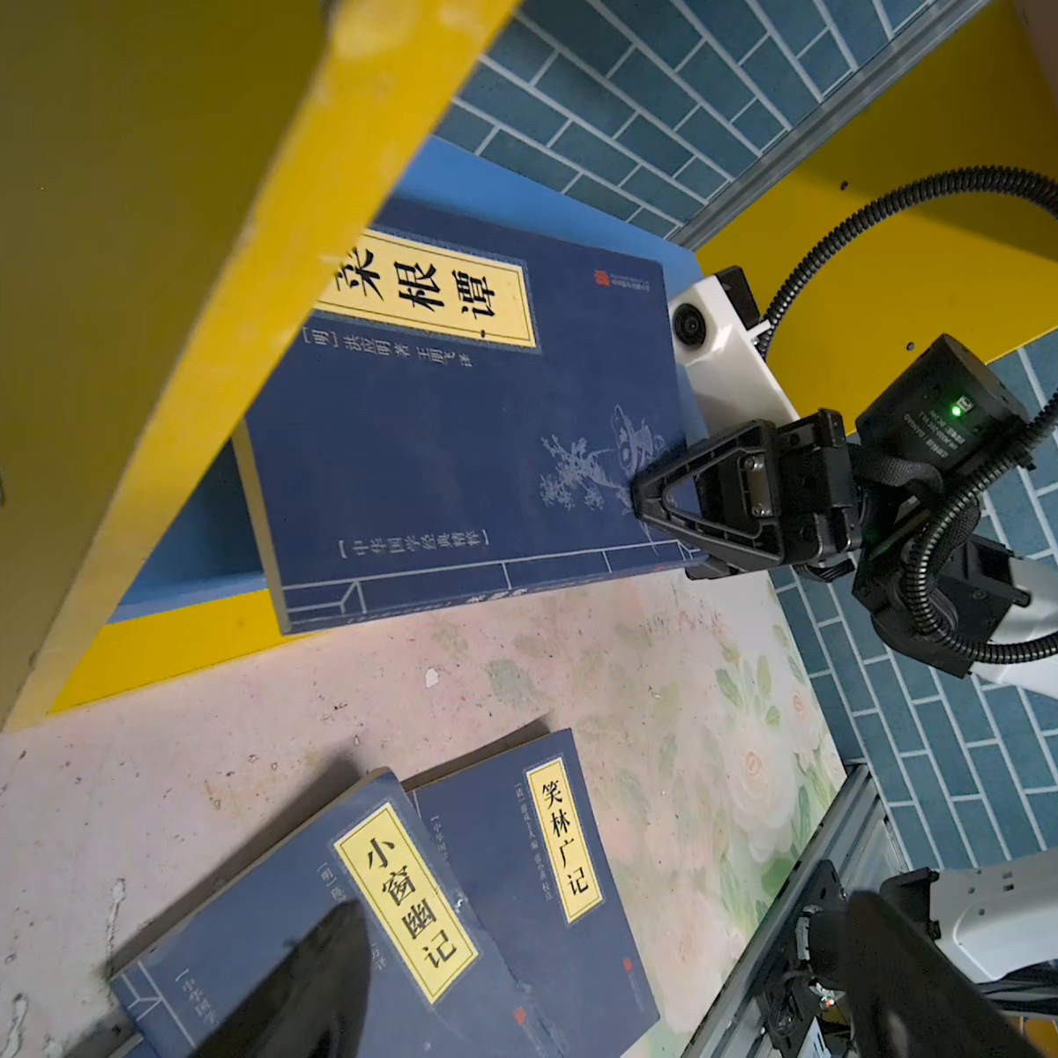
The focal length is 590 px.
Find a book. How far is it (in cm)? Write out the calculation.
Position in the image: (465, 409)
Edges: (420, 204), (489, 598)
Size in the image = sqrt((489 - 420)^2 + (598 - 204)^2) = 400 px
Physical size ≈ 12.5 cm
Distance from the camera = focal length * physical size / size in the image = 590 * 12.5 / 400 = 18.4 cm
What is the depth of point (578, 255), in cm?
23.9
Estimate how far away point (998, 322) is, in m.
0.422
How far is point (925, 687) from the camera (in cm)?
77.2
